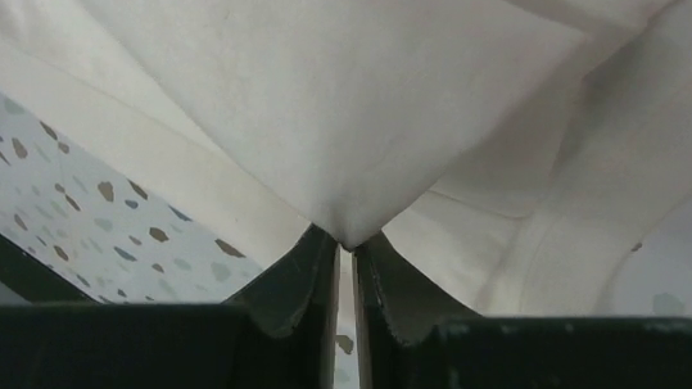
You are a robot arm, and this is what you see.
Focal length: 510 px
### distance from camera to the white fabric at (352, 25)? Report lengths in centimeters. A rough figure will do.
13

